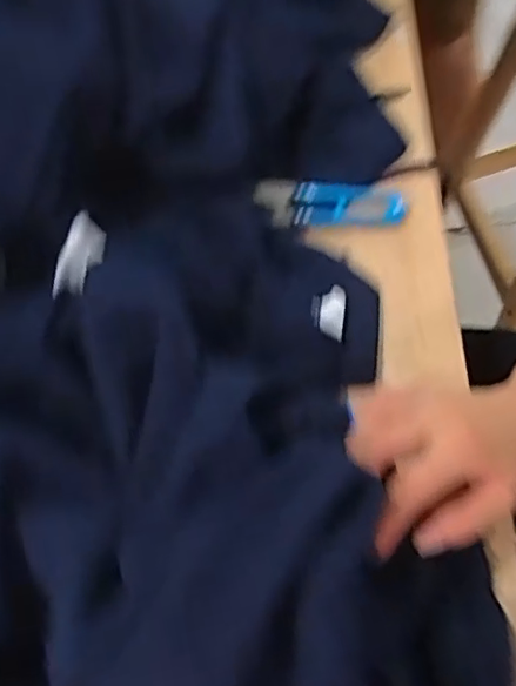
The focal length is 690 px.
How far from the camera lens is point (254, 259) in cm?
44.3

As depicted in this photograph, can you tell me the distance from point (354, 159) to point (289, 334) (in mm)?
158

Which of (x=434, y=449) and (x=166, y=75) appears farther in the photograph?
(x=166, y=75)

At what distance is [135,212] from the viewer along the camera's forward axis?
0.411m

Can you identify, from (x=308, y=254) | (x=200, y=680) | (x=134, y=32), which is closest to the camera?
(x=200, y=680)

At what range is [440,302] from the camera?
467mm

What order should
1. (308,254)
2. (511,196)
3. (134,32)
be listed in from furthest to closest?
(511,196) → (308,254) → (134,32)

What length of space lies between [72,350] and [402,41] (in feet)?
1.234

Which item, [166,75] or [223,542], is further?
[166,75]

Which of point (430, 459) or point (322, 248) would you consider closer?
point (430, 459)

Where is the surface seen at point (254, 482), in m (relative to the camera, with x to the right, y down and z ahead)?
(-0.001, 0.068, 0.338)

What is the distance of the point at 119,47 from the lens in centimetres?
41.0

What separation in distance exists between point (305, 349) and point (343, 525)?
13.0cm

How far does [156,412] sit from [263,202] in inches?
8.75

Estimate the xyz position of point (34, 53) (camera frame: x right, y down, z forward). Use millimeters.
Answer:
(-121, -157, 393)

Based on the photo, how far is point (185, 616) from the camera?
0.313 m

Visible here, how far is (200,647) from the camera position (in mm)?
310

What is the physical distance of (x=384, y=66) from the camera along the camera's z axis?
1.807 feet

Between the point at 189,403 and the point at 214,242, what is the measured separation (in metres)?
0.113

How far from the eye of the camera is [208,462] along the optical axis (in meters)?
0.343

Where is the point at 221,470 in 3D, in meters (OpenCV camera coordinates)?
(-0.018, 0.063, 0.340)

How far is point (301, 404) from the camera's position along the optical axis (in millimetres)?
414

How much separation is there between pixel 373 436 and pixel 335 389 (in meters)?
0.069
